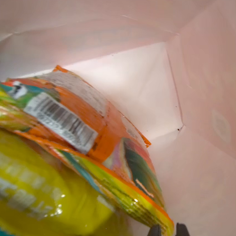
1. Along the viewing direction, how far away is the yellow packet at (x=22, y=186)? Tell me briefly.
Looks like 4.1 in.
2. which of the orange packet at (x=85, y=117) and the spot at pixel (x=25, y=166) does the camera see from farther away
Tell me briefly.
The orange packet at (x=85, y=117) is more distant.
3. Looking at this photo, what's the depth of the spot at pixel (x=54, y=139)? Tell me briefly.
Maybe 4.3 in.
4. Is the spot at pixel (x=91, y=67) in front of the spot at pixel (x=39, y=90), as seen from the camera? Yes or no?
No.
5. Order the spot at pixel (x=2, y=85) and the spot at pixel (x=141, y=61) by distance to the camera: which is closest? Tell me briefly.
It's the spot at pixel (x=2, y=85).
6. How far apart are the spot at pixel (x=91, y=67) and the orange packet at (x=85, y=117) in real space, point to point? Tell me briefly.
About 4.0 in, straight-line.
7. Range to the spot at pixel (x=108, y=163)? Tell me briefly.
About 4.5 in from the camera.
